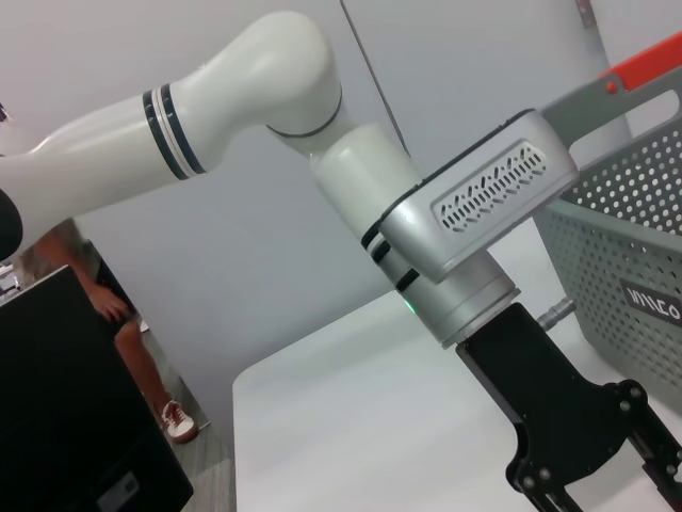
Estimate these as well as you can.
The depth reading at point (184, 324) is 0.826 m.
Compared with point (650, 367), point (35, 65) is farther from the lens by 0.271 m.
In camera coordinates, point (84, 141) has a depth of 0.399 m.
